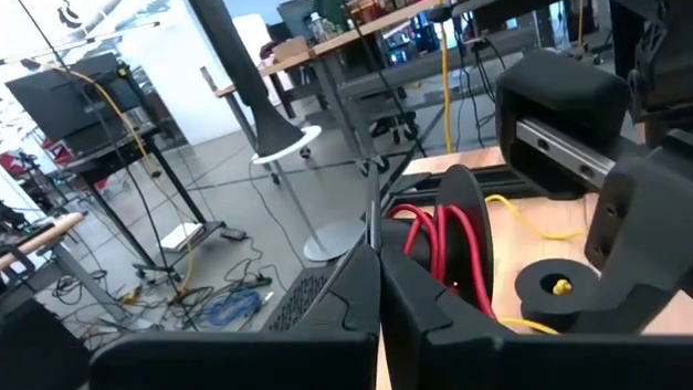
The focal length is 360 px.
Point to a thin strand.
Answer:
(373, 218)

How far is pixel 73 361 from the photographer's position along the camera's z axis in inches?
71.33

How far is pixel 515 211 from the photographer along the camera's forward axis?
0.47 metres

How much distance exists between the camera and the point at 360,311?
6.4cm

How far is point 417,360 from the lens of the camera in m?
0.07

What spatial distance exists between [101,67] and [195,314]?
1.55 meters

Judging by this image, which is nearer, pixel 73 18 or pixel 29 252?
pixel 29 252

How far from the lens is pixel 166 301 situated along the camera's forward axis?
7.268ft

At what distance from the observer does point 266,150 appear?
1807mm

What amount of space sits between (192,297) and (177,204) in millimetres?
1291

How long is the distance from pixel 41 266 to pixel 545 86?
252.4cm

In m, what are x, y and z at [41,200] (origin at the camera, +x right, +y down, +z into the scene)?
(-3.116, 0.057, 3.621)

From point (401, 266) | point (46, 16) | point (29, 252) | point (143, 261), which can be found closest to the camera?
point (401, 266)

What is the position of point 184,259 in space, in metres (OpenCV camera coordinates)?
(-1.179, 0.466, 2.584)

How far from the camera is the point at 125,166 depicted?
2350 mm

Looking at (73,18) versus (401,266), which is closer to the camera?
(401,266)

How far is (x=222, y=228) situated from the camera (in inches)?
108.60

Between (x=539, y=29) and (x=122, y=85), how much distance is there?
238.6 centimetres
